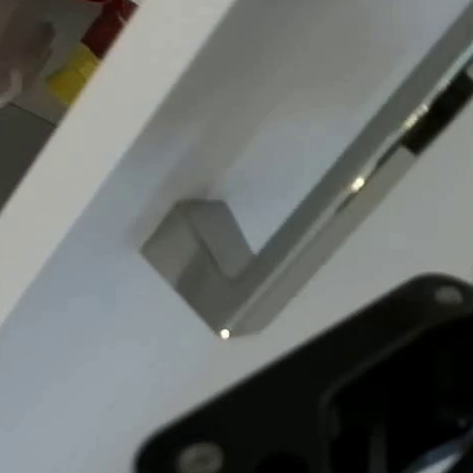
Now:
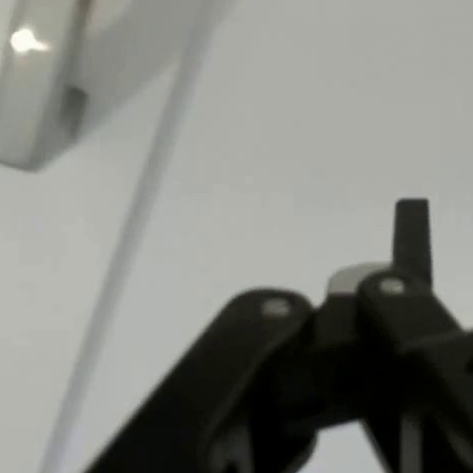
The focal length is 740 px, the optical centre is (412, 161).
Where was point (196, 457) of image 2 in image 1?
on the gripper
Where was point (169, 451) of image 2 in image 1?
on the gripper
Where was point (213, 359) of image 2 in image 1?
on the gripper
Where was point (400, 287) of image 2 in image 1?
on the gripper
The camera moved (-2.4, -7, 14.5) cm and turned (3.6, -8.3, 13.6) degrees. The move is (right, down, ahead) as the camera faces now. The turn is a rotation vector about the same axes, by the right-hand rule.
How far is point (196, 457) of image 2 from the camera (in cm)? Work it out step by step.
Same point in image 1: it moves with the camera, so can't triangulate
Estimated depth: about 8.6 cm
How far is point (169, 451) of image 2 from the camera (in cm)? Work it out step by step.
Same point in image 1: it moves with the camera, so can't triangulate
Estimated depth: about 8.6 cm
